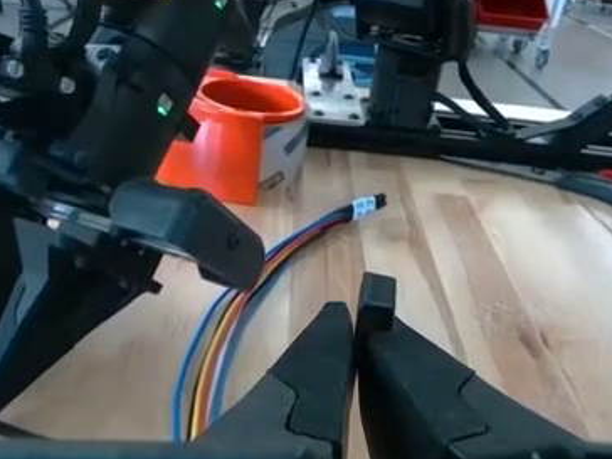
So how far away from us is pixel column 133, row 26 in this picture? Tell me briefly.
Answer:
It's roughly 21.9 cm from the lens.
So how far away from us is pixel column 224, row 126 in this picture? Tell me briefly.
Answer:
It's roughly 34.4 cm from the lens.
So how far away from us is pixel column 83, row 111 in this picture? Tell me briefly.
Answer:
It's roughly 20.0 cm from the lens.
